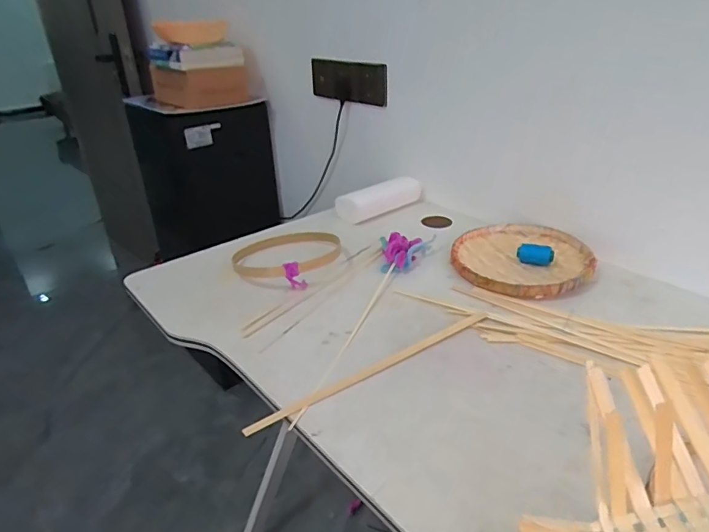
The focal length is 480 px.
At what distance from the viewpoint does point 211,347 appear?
1.968 feet

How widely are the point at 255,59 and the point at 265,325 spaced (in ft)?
3.10

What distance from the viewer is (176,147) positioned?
1.32 m

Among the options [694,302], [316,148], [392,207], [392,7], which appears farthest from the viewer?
[316,148]

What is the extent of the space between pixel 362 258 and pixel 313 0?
32.25 inches

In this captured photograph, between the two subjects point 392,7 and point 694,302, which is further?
point 392,7

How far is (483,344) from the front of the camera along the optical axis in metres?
0.59

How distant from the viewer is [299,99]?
55.83 inches

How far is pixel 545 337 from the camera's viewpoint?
598mm

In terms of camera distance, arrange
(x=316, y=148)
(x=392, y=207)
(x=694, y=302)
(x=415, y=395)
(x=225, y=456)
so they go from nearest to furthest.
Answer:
(x=415, y=395), (x=694, y=302), (x=392, y=207), (x=225, y=456), (x=316, y=148)

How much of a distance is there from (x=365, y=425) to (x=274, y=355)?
0.16 m

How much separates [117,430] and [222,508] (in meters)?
0.41

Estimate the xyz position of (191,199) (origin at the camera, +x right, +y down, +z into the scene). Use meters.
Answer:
(-0.473, -0.194, 1.398)

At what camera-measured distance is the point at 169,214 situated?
1.45 meters

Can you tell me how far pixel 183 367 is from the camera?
1.67 m

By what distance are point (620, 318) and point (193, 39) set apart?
1.21m

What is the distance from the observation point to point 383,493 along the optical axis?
1.362ft

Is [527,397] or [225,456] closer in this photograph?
[527,397]

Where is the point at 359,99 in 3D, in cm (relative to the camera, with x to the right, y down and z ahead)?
(1.1, -37.6, 108.2)

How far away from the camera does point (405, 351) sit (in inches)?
22.76

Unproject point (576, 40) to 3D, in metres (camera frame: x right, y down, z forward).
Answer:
(0.454, -0.461, 0.971)

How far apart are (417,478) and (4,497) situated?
1.23m

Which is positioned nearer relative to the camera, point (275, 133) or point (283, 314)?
point (283, 314)
